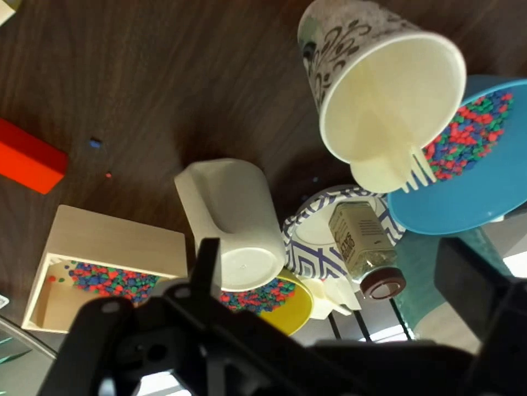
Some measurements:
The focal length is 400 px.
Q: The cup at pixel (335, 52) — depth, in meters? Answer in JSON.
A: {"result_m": 0.242}
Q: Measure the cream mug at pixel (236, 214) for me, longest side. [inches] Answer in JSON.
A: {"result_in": 5.0}
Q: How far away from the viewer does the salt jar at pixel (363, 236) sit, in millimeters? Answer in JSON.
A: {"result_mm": 426}
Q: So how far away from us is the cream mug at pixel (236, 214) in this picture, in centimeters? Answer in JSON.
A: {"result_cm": 34.9}
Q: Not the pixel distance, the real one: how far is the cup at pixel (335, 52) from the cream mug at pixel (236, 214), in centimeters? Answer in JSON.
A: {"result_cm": 16.1}
